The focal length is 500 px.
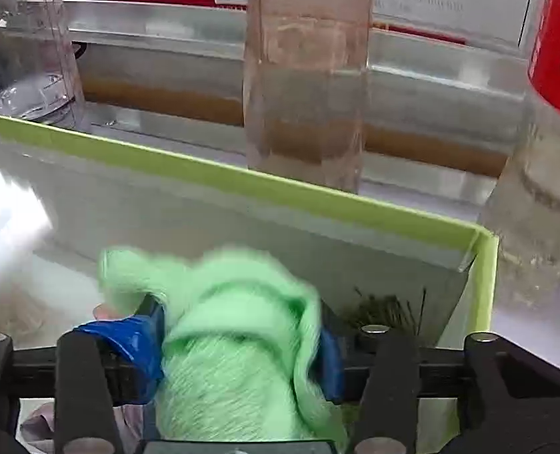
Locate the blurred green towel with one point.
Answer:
(235,336)

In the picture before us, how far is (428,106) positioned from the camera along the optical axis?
27.8 cm

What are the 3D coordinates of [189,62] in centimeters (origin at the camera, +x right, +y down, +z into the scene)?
(-5.4, -9.9, 28.5)

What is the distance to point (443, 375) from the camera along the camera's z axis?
0.09m

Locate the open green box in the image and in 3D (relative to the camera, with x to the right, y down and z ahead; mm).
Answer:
(289, 186), at (3, -14, 174)

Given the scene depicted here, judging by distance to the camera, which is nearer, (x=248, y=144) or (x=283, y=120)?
(x=283, y=120)

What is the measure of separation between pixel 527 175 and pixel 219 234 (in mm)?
137

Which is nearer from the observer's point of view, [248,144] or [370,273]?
[370,273]

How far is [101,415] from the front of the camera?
2.55 inches

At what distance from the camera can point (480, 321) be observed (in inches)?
5.24

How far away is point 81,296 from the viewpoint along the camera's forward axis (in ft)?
0.70

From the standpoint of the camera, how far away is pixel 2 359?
7.6 cm

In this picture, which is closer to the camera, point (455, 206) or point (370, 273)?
point (370, 273)

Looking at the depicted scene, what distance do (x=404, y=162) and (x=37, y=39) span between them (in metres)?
0.23

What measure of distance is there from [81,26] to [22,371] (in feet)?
0.85

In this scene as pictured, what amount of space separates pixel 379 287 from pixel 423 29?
17.9cm

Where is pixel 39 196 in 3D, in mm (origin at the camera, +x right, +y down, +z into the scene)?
(-119, -14, 226)

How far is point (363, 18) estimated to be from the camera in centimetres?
18.7

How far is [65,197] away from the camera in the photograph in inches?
8.61
